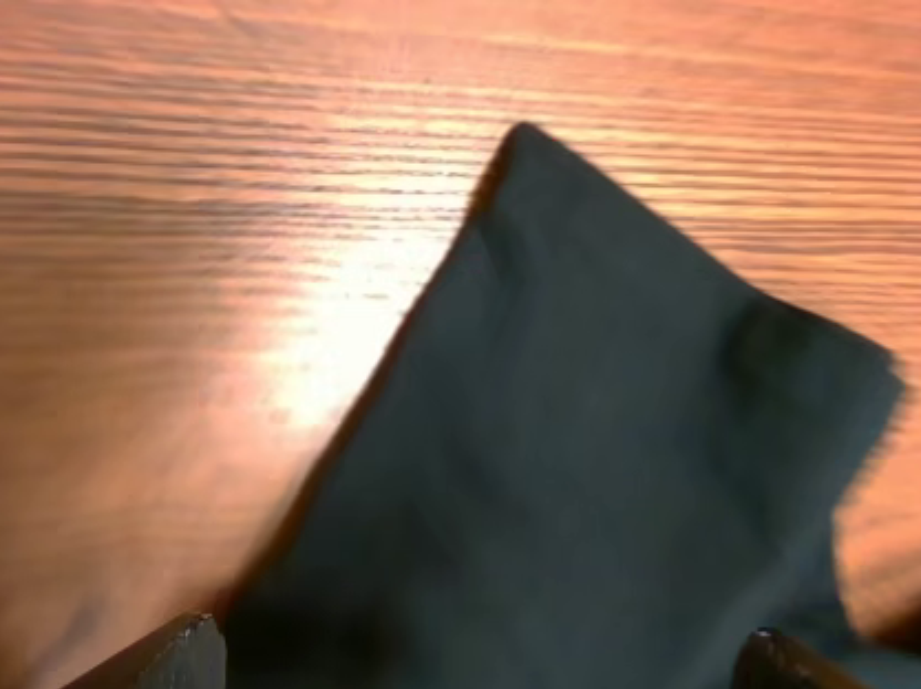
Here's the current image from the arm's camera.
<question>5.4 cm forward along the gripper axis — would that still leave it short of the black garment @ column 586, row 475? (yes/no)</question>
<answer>Yes</answer>
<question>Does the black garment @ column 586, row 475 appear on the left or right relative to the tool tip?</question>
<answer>Right</answer>
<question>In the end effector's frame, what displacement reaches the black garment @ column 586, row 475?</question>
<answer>Right: 2.9 cm, down: 3.4 cm, forward: 9.8 cm</answer>
